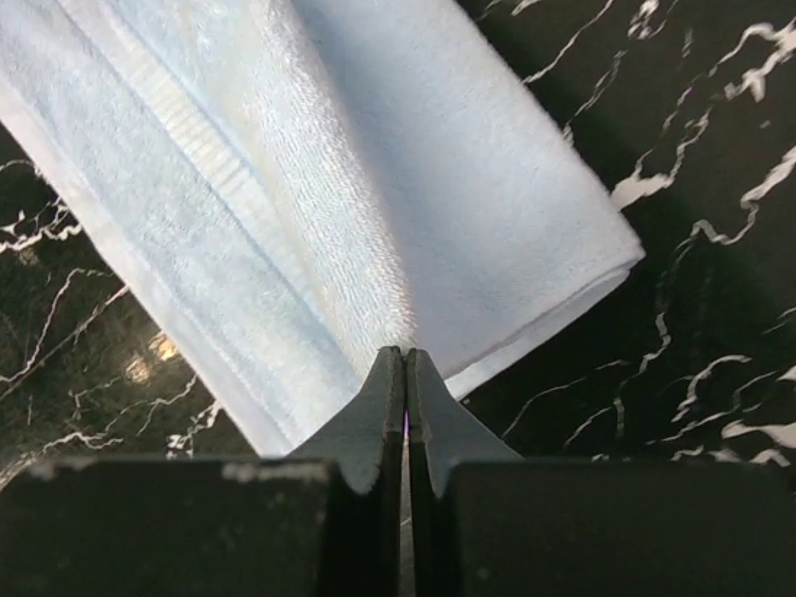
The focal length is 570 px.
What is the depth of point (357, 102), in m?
0.255
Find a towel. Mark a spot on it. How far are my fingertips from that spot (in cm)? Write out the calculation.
Where the fingertips would meet: pixel (405, 362), depth ≈ 14.9 cm
Towel: pixel (200, 138), depth ≈ 26.8 cm
Ahead = object depth - fingertip depth = 26.8 - 14.9 = 11.9 cm
Right of the fingertips ≈ -9.8 cm
Down from the fingertips ≈ -9.1 cm
Total distance = √(ahead² + right² + down²) = √(11.9² + (-9.8)² + (-9.1)²) = 17.9 cm
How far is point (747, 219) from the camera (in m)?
0.243
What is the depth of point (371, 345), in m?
0.167
